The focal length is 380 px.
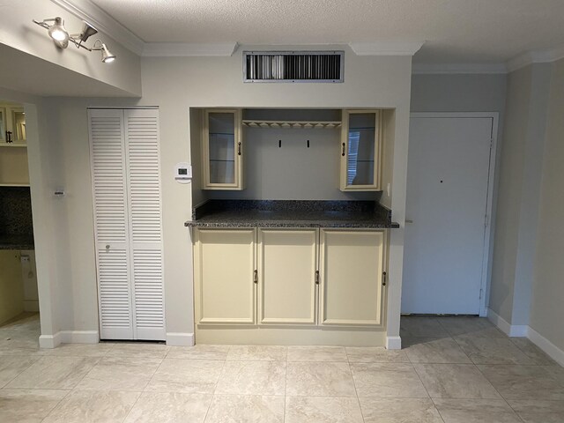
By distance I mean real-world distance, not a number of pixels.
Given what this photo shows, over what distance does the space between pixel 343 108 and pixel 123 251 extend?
2183mm

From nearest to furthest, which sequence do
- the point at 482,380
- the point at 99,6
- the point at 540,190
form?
the point at 99,6 → the point at 482,380 → the point at 540,190

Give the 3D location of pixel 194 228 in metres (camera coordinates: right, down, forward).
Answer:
(-0.72, 0.14, 3.13)

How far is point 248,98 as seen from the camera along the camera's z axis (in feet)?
9.81

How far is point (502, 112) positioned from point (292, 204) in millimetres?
2162

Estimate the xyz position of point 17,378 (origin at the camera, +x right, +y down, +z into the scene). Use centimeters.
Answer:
(-190, 120, 272)

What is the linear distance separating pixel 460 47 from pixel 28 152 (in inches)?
137

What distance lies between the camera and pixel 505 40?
2.80 m

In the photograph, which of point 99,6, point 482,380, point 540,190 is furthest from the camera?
point 540,190

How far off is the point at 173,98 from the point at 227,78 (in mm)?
461

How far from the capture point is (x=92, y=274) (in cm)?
320

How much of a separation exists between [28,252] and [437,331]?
409 centimetres

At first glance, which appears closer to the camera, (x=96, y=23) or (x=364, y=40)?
(x=96, y=23)

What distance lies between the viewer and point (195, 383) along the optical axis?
2672mm

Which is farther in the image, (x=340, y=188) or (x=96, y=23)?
(x=340, y=188)

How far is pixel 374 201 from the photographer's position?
3629 mm

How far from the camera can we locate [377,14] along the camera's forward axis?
2322 mm

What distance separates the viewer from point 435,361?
298 centimetres

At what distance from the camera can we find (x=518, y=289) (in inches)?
132

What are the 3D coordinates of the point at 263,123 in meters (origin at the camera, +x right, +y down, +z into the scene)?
(-0.17, -0.78, 3.38)

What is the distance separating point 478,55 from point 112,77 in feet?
9.54

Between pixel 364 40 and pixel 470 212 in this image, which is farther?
pixel 470 212

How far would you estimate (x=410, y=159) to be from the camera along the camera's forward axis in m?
3.67
